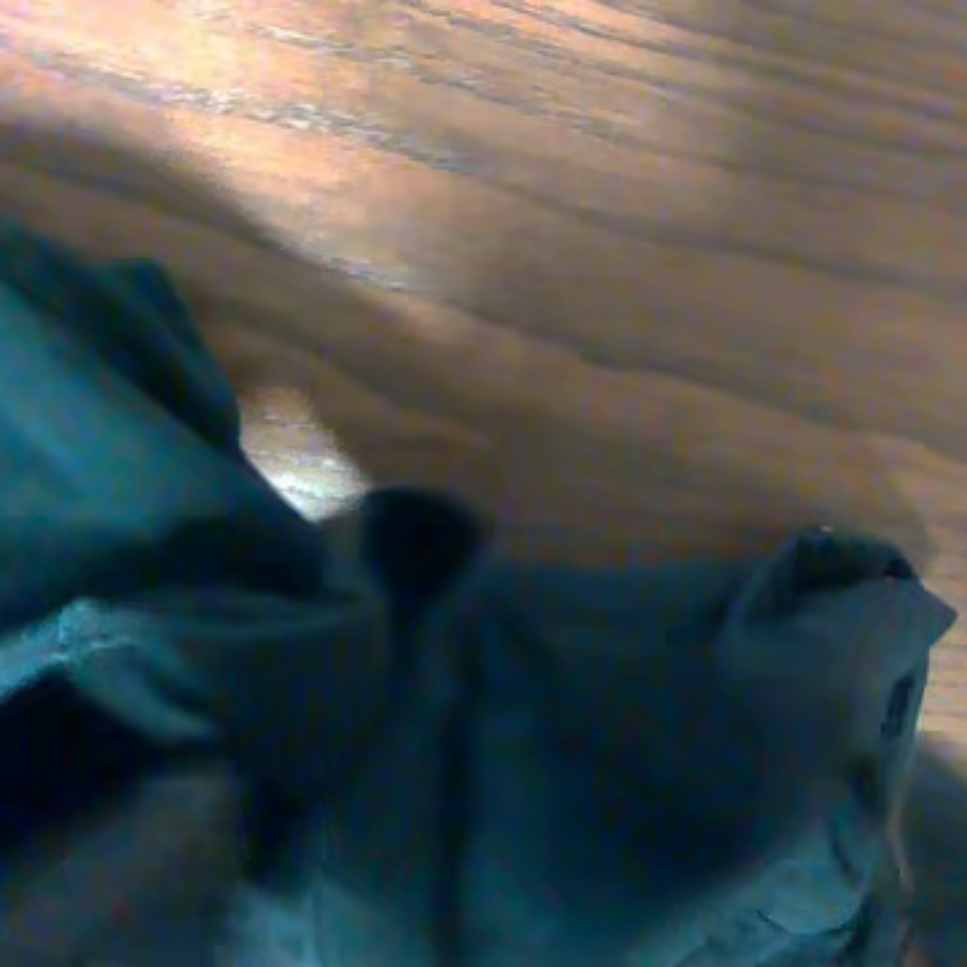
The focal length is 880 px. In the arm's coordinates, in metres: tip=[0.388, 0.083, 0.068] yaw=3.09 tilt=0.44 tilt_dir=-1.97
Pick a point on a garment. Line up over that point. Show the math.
Garment: pixel (570, 761)
Where the gripper would land: (516, 669)
Error right in the image: about 0.009 m
Error up in the image: about -0.014 m
Image right, in the arm's axes = (cos(yaw), sin(yaw)) = (cos(3.09), sin(3.09)) = (-0.999, 0.052)
Image up, in the arm's axes = (-sin(yaw), cos(yaw)) = (-0.052, -0.999)
Move = error right * image right + error up * image up = 0.009 * (-0.999, 0.052) + (-0.014) * (-0.052, -0.999) = (-0.008, 0.014) m
Goal = tip + move = (0.388, 0.083) + (-0.008, 0.014) = (0.380, 0.097) m
Length of the move = sqrt((-0.008)^2 + 0.014^2) = 0.016 m
Already lined up (within 0.02 m)? 0.016 < 0.02, so yes
